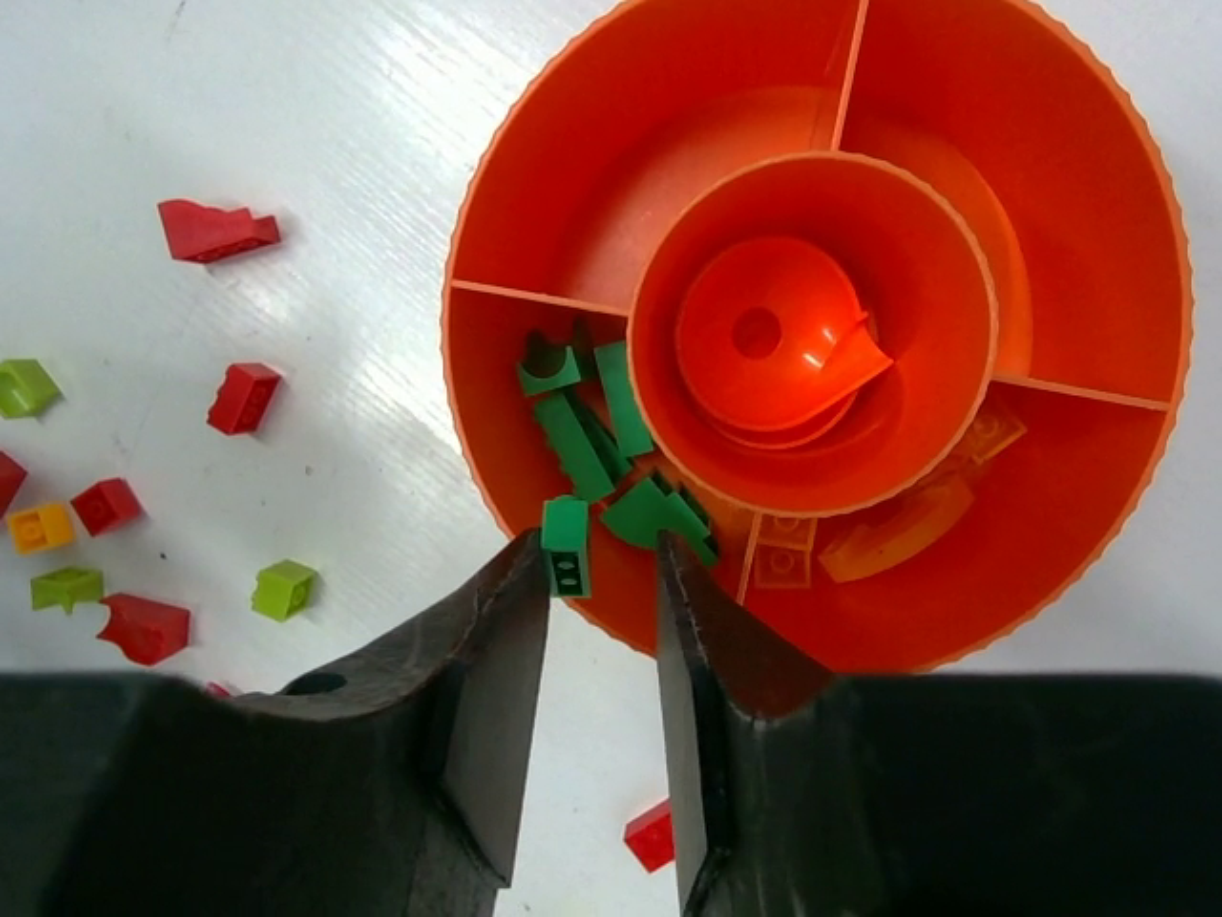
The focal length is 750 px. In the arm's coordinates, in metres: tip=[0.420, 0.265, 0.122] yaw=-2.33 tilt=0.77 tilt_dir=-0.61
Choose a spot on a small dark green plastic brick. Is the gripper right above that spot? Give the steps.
Small dark green plastic brick: pixel (568, 545)
Going straight down, the gripper lands at: (599, 547)
Gap right in the image ≈ -0.004 m
Gap up in the image ≈ 0.003 m
Image right, in the arm's axes = (cos(yaw), sin(yaw)) = (cos(-2.33), sin(-2.33)) = (-0.688, -0.725)
Image up, in the arm's axes = (-sin(yaw), cos(yaw)) = (0.725, -0.688)
Move = gap right * image right + gap up * image up = -0.004 * (-0.688, -0.725) + 0.003 * (0.725, -0.688) = (0.005, 0.001) m
New position = tip + move = (0.420, 0.265) + (0.005, 0.001) = (0.425, 0.266) m
Length of the move = sqrt(0.005^2 + 0.001^2) = 0.005 m
Lined up (within 0.02 m)? 0.005 < 0.02, so yes
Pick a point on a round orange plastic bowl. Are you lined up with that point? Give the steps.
Round orange plastic bowl: pixel (1146, 230)
Going straight down, the gripper lands at: (599, 547)
Gap right in the image ≈ 0.105 m
Gap up in the image ≈ 0.062 m
Image right, in the arm's axes = (cos(yaw), sin(yaw)) = (cos(-2.33), sin(-2.33)) = (-0.688, -0.725)
Image up, in the arm's axes = (-sin(yaw), cos(yaw)) = (0.725, -0.688)
Move = gap right * image right + gap up * image up = 0.105 * (-0.688, -0.725) + 0.062 * (0.725, -0.688) = (-0.027, -0.119) m
New position = tip + move = (0.420, 0.265) + (-0.027, -0.119) = (0.393, 0.146) m
Length of the move = sqrt((-0.027)^2 + (-0.119)^2) = 0.122 m
Lined up (within 0.02 m)? 0.122 >= 0.02, so no
